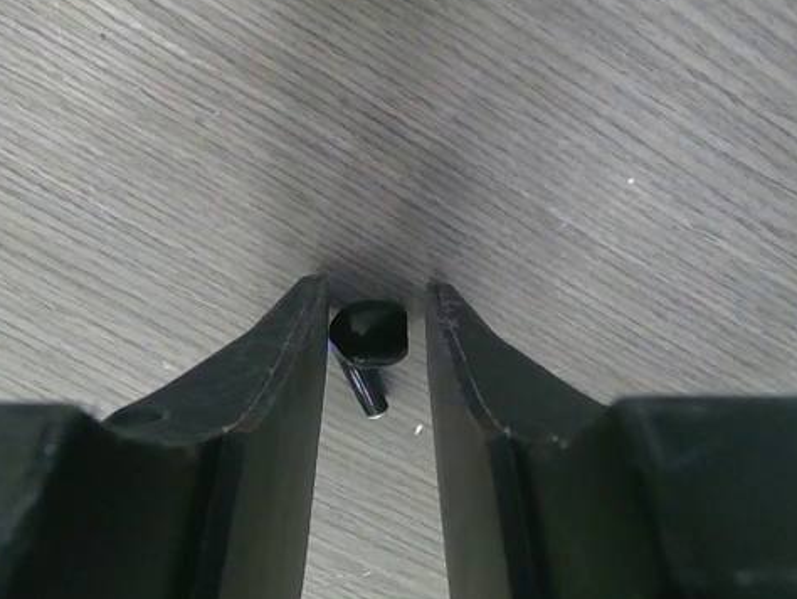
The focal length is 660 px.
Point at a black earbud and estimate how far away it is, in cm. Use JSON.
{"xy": [370, 339], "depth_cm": 14.9}
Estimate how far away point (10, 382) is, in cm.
16.0
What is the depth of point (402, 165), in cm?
14.1
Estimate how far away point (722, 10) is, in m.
0.13
